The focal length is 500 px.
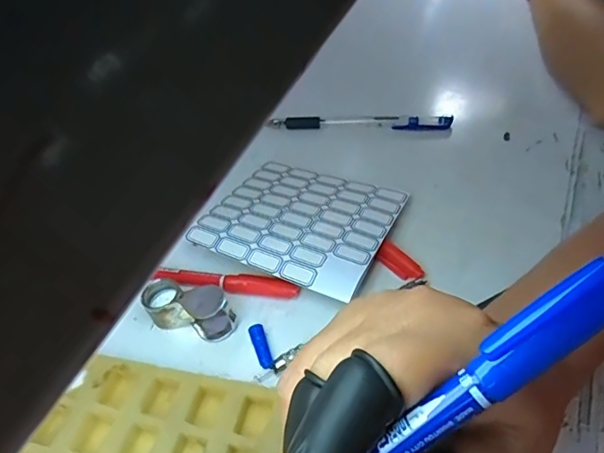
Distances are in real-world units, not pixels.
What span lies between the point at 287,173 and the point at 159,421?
7.90 inches

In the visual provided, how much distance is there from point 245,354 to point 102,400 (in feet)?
0.262

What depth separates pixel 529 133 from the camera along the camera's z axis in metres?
0.403

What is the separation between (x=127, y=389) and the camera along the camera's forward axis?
10.66 inches

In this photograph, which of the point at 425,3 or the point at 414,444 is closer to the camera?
the point at 414,444

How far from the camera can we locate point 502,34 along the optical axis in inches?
25.13

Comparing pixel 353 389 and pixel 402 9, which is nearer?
pixel 353 389

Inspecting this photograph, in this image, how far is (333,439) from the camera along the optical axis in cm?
11.9

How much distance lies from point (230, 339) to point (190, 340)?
2.5 cm

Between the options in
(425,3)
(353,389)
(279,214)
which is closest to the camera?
(353,389)

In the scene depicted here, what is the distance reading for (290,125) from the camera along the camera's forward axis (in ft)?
1.442

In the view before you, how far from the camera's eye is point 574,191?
1.172ft

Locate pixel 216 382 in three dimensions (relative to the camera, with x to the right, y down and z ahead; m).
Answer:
(-0.045, 0.083, 0.266)

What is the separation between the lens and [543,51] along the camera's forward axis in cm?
48.5

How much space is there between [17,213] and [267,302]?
317 mm

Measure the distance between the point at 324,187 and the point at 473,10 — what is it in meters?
0.412

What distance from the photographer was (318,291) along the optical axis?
29.6cm

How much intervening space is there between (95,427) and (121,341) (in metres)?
0.062

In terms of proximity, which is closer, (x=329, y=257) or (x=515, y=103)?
(x=329, y=257)

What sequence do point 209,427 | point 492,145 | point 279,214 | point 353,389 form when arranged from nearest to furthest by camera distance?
point 353,389 → point 209,427 → point 279,214 → point 492,145

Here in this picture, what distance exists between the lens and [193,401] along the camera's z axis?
260mm

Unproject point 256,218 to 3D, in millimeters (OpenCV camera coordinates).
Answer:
(-31, -5, 339)

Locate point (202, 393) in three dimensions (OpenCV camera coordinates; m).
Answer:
(-0.052, 0.088, 0.263)
